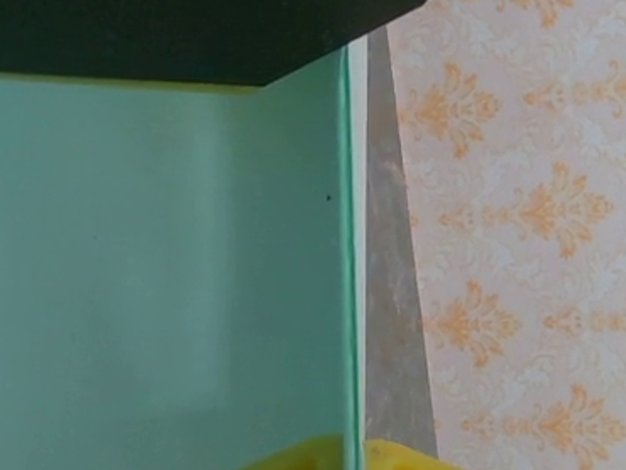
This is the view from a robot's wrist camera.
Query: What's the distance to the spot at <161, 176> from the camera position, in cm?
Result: 15.3 cm.
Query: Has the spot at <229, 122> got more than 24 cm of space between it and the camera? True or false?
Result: False.
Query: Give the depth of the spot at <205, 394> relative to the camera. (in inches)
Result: 5.7 in.
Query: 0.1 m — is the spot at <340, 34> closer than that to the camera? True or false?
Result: True.
